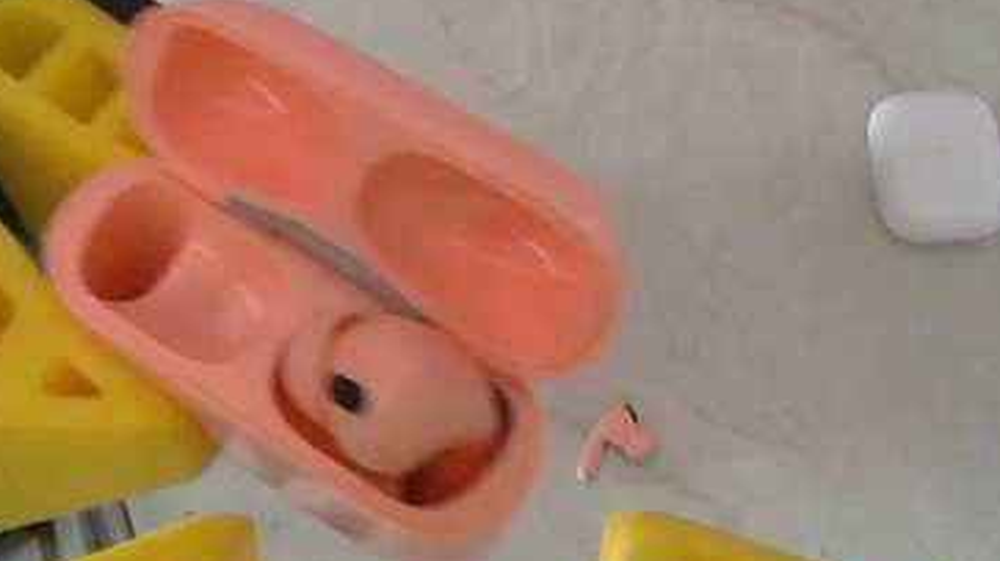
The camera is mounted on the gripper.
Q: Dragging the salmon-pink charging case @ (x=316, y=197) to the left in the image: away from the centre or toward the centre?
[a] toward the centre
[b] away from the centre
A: [b] away from the centre
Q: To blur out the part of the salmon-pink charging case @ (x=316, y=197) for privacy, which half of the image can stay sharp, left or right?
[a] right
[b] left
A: [a] right
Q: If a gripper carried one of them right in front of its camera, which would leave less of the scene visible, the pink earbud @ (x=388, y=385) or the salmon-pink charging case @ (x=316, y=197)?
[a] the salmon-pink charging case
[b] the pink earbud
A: [a] the salmon-pink charging case
